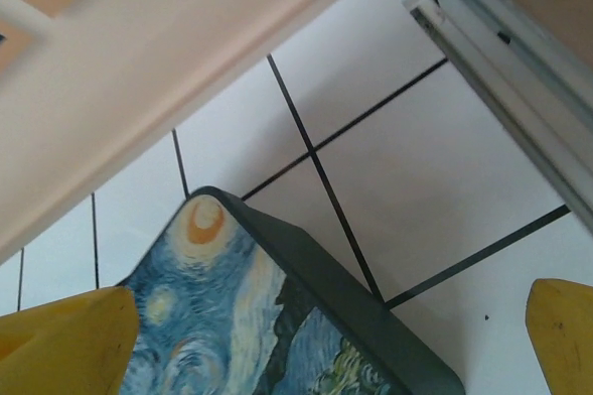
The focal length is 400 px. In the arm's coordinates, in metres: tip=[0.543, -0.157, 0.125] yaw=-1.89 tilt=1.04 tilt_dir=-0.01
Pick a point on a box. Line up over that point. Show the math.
Box: pixel (250, 314)
Going straight down, the gripper lands at: (440, 334)
Offset right in the picture ≈ -0.046 m
Offset up in the picture ≈ 0.004 m
Picture right, in the arm's axes = (cos(yaw), sin(yaw)) = (cos(-1.89), sin(-1.89)) = (-0.314, -0.949)
Picture up, in the arm's axes = (-sin(yaw), cos(yaw)) = (0.949, -0.314)
Move = offset right × picture right + offset up × picture up = -0.046 × (-0.314, -0.949) + 0.004 × (0.949, -0.314) = (0.018, 0.042) m
Target = tip + move = (0.543, -0.157) + (0.018, 0.042) = (0.561, -0.115) m
Length of the move = √(0.018² + 0.042²) = 0.046 m
Lined up already (within 0.02 m)? 0.046 ≥ 0.02, so no
